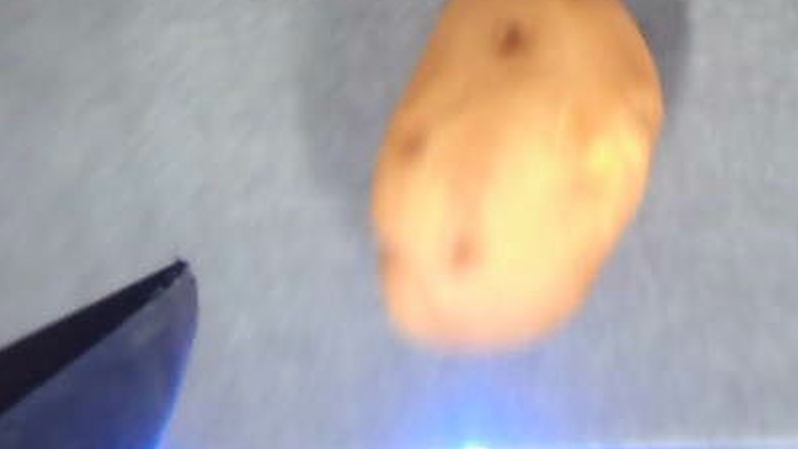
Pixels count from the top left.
Question: Work out how far the potato is from the camera's viewpoint. Answer in centimetres. Answer in a sentence.
Answer: Looking through the camera, the potato is about 19.4 centimetres away.

